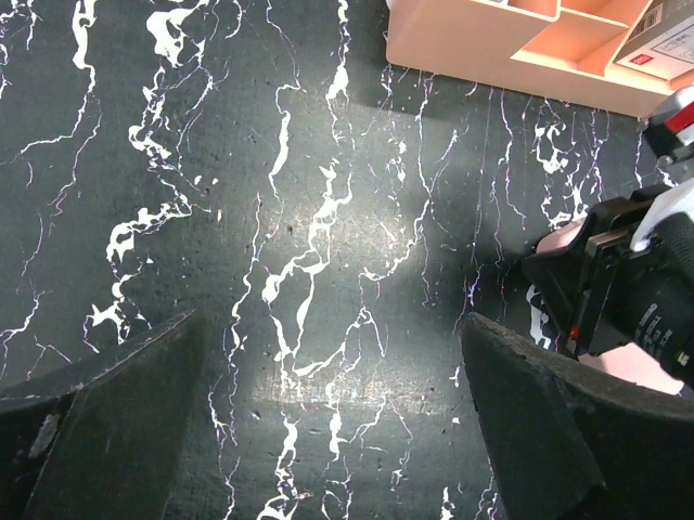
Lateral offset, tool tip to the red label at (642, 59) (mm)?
236 mm right or so.
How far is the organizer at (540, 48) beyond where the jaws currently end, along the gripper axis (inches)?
That'd be 10.5 in.
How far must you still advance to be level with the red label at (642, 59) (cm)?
Something like 25.2 cm.
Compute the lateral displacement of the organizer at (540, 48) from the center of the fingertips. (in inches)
6.3 in right, more or less.
